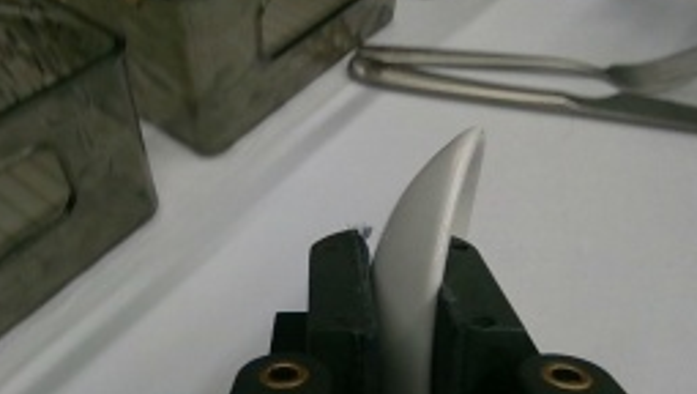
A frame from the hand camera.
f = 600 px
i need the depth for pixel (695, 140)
The camera is 0.294 metres from pixel (695, 140).

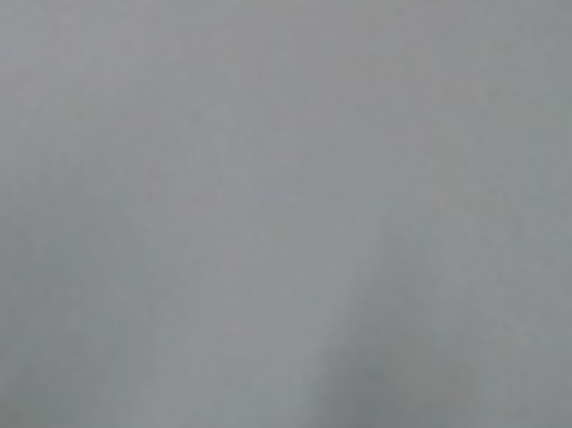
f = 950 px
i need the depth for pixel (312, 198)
The camera is 0.172 metres from pixel (312, 198).

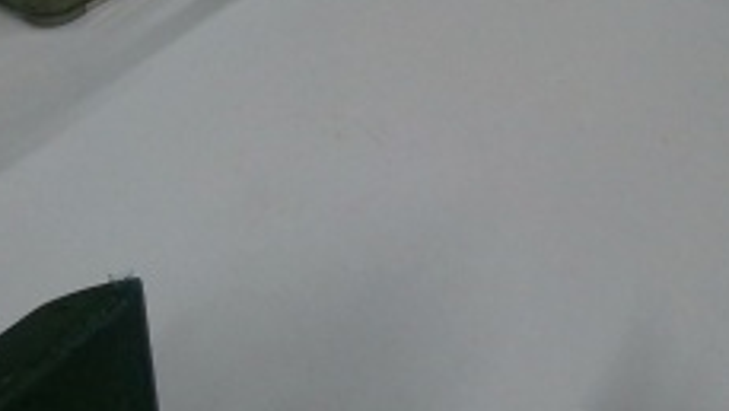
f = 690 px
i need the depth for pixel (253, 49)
The camera is 0.219 metres from pixel (253, 49).

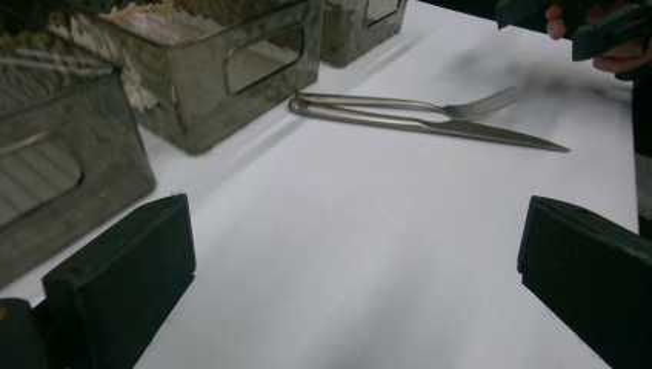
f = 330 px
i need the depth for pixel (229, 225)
The camera is 0.192 metres from pixel (229, 225).

